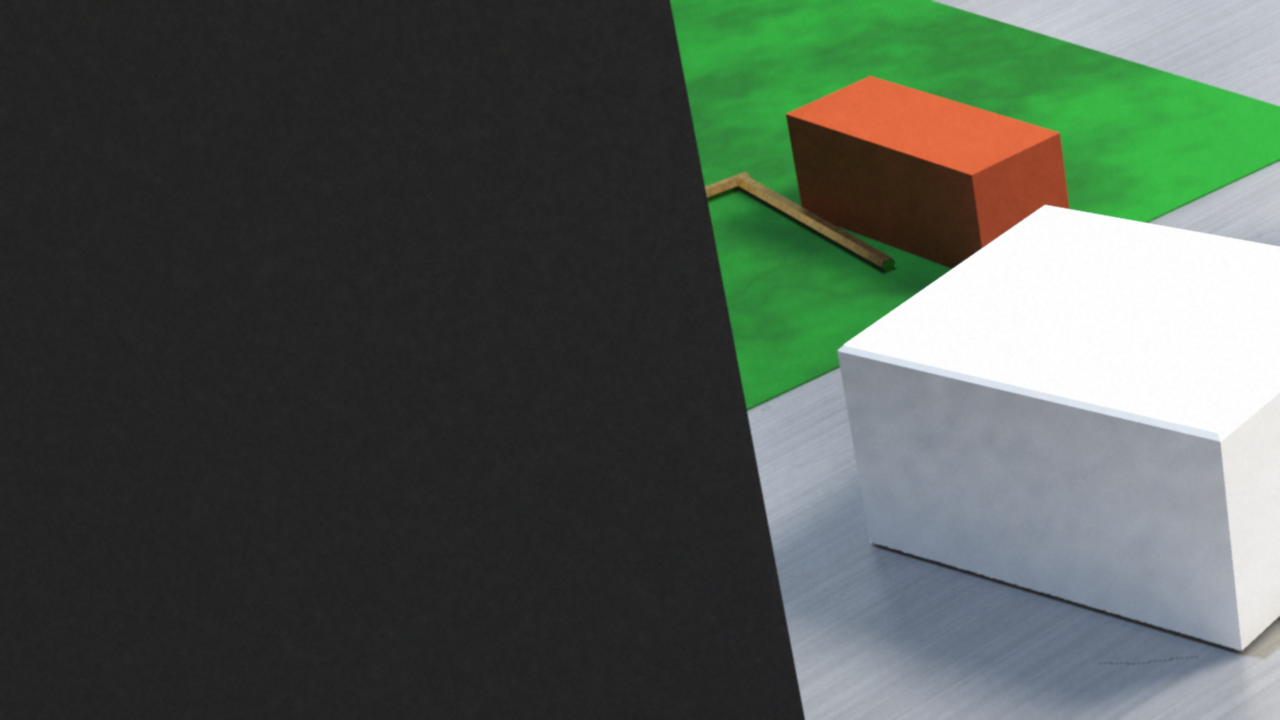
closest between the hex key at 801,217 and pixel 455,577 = pixel 455,577
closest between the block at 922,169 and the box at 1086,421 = box
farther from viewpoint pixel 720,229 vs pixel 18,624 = pixel 720,229
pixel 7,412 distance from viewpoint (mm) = 234
